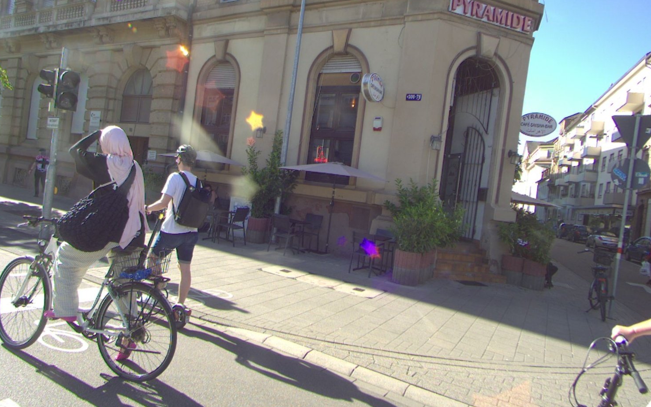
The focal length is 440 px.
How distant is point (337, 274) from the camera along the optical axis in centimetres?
852

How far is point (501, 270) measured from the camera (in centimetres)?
1063

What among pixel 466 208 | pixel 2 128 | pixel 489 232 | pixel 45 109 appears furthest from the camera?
pixel 2 128

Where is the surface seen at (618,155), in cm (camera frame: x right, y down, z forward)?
(2801, -447, 4393)

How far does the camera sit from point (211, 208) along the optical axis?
4.68 meters

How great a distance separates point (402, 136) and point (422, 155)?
647 millimetres

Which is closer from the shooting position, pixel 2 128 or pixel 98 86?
pixel 98 86

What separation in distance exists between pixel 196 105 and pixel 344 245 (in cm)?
655

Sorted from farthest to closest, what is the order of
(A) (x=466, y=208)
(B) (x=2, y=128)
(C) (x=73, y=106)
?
(B) (x=2, y=128) > (A) (x=466, y=208) > (C) (x=73, y=106)

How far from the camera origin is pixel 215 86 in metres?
13.2

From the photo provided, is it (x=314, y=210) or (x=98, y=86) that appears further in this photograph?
(x=98, y=86)

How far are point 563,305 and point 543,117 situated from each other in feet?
17.0

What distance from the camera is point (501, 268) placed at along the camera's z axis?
10.6 m

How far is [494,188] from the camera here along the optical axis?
35.1ft

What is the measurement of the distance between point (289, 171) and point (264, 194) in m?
0.86

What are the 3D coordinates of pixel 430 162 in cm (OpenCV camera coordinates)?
(236, -90, 999)

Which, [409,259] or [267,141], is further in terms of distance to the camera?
[267,141]

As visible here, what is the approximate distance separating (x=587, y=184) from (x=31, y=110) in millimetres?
56880

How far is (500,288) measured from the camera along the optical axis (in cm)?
970

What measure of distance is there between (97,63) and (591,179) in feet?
168

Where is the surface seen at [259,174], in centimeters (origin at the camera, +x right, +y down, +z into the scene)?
(-174, -73, 1123)

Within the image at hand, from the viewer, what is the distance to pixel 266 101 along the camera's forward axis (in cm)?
1197

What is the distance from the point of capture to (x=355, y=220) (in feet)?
35.3
